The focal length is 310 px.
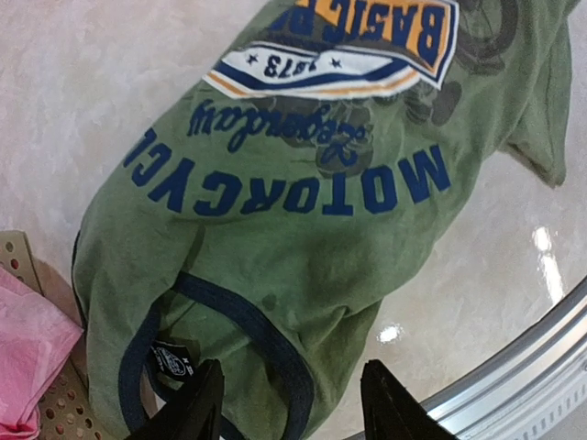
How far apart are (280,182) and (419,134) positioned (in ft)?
0.294

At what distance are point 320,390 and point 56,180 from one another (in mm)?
252

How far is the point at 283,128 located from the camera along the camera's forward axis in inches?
6.94

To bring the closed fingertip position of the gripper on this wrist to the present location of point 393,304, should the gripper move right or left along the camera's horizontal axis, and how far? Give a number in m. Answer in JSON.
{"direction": "right", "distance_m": 0.065}

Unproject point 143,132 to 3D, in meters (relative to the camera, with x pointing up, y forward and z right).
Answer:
(0.058, 0.195, -0.102)

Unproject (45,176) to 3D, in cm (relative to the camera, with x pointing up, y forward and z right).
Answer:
(3.2, 20.3, -20.4)

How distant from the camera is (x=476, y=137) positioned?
172 mm

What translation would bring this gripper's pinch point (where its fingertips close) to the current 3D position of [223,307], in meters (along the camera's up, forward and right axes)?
(-0.002, 0.084, -0.041)

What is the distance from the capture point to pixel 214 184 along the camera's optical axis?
0.582 feet

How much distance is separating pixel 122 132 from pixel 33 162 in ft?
0.337

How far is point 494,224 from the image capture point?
182 millimetres

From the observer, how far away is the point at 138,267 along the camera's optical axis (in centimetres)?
17.7

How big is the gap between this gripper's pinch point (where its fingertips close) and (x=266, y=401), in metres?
0.116

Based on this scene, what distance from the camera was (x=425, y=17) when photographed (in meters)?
0.167

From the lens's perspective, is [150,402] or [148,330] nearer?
[148,330]

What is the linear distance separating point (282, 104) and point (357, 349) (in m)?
0.160

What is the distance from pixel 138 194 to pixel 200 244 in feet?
0.167

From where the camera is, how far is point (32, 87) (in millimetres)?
201

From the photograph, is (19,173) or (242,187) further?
(19,173)

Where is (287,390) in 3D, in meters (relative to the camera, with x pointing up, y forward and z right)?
(-0.113, 0.180, -0.002)

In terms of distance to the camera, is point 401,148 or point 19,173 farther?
point 19,173

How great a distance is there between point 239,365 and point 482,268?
17.4cm

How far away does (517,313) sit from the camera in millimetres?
183

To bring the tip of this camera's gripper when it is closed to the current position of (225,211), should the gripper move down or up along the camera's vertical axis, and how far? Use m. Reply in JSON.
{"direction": "up", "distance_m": 0.055}

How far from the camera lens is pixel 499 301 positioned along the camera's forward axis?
0.603 feet
